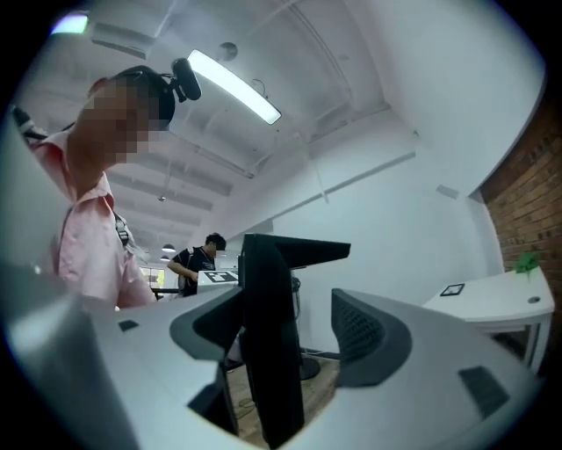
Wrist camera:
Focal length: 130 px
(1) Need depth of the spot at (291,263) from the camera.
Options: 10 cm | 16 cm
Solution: 10 cm
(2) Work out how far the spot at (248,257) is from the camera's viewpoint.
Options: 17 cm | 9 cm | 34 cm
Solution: 9 cm
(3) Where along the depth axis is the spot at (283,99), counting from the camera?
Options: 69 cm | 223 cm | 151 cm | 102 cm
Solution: 151 cm
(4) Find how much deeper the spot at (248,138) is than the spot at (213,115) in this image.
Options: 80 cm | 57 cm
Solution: 57 cm
